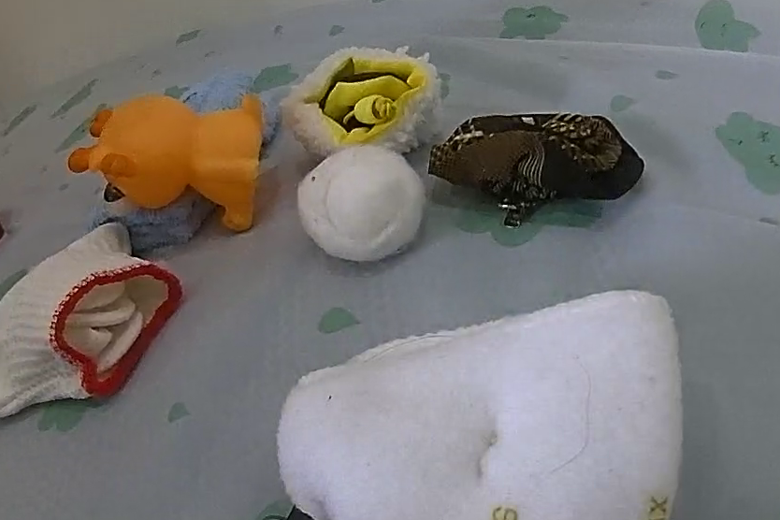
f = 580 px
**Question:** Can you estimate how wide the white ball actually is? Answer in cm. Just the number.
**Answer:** 4

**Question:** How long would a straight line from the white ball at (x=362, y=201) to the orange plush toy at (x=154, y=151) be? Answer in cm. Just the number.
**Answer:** 9

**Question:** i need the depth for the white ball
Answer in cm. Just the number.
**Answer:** 18

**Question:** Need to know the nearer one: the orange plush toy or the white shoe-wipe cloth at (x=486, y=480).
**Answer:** white shoe-wipe cloth

